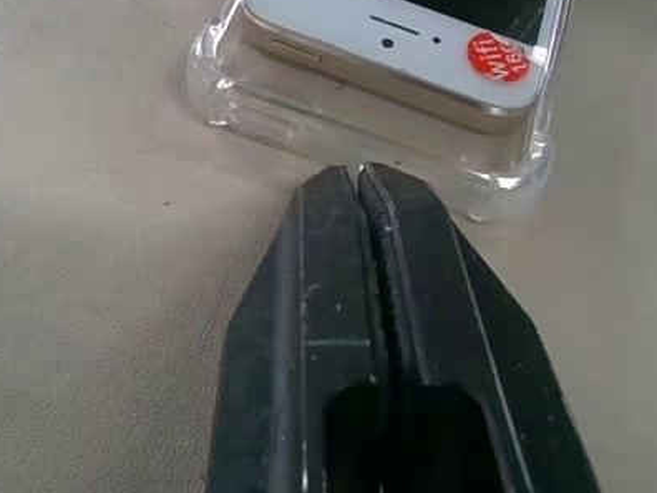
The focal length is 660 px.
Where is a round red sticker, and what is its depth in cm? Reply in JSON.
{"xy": [500, 60], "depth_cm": 11.2}
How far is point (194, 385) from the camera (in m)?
0.09
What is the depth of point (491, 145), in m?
0.11
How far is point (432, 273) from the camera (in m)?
0.07
